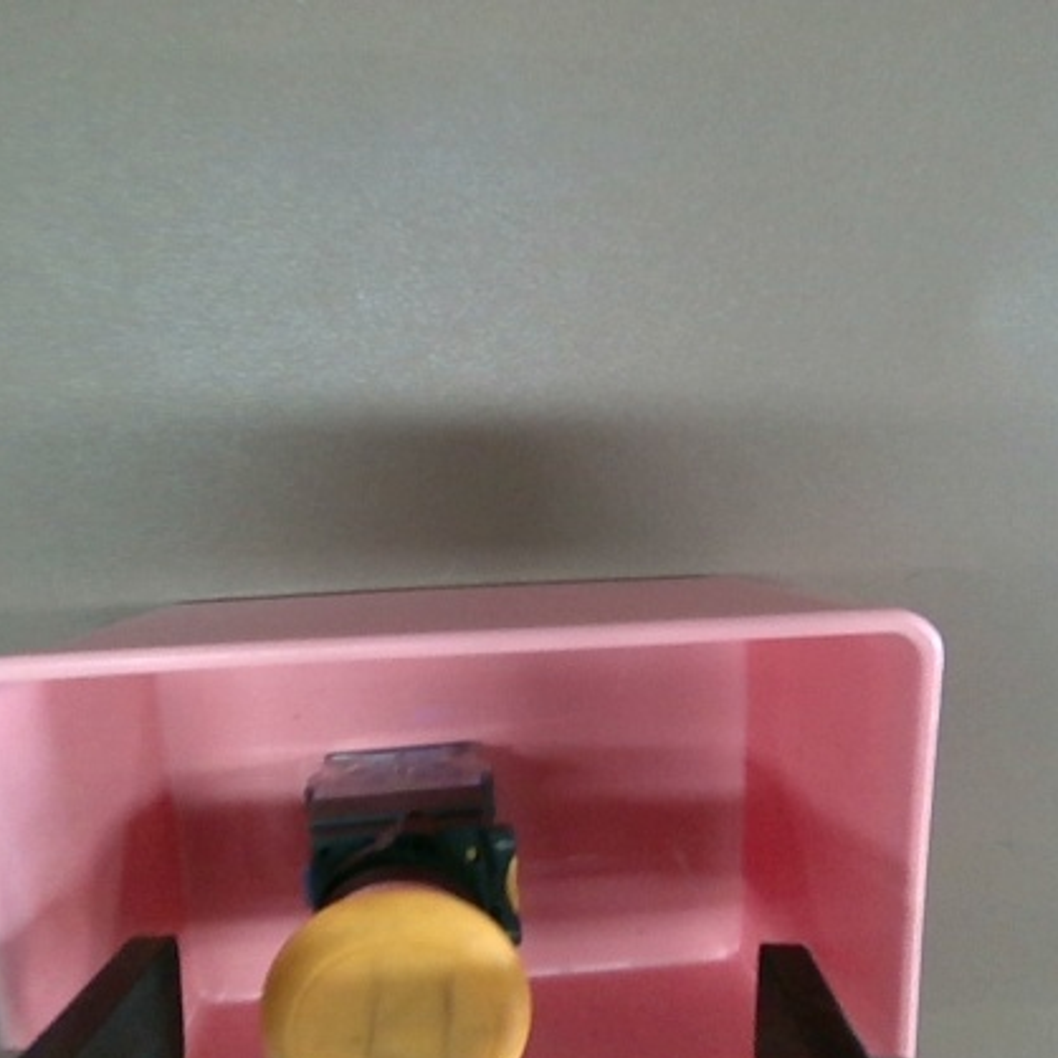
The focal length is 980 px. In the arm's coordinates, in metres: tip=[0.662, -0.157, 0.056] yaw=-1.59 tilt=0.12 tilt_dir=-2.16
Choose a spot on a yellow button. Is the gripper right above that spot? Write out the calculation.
Yellow button: pixel (398, 998)
Going straight down, the gripper lands at: (478, 967)
Error right in the image ≈ -0.012 m
Error up in the image ≈ 0.012 m (measured parallel to the ground, though from here the point appears below the landing spot)
Image right, in the arm's axes = (cos(yaw), sin(yaw)) = (cos(-1.59), sin(-1.59)) = (-0.019, -1.000)
Image up, in the arm's axes = (-sin(yaw), cos(yaw)) = (1.000, -0.019)
Move = error right × image right + error up × image up = -0.012 × (-0.019, -1.000) + 0.012 × (1.000, -0.019) = (0.012, 0.012) m
Target = tip + move = (0.662, -0.157) + (0.012, 0.012) = (0.674, -0.145) m
Length of the move = √(0.012² + 0.012²) = 0.017 m
Lined up (within 0.02 m)? 0.017 < 0.02, so yes
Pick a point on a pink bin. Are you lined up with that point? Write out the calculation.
Pink bin: pixel (715, 745)
Going straight down, the gripper lands at: (478, 967)
Error right in the image ≈ 0.056 m
Error up in the image ≈ 0.019 m
Image right, in the arm's axes = (cos(yaw), sin(yaw)) = (cos(-1.59), sin(-1.59)) = (-0.019, -1.000)
Image up, in the arm's axes = (-sin(yaw), cos(yaw)) = (1.000, -0.019)
Move = error right × image right + error up × image up = 0.056 × (-0.019, -1.000) + 0.019 × (1.000, -0.019) = (0.018, -0.056) m
Target = tip + move = (0.662, -0.157) + (0.018, -0.056) = (0.680, -0.213) m
Length of the move = √(0.018² + (-0.056)²) = 0.059 m
Lined up (within 0.02 m)? 0.059 ≥ 0.02, so no
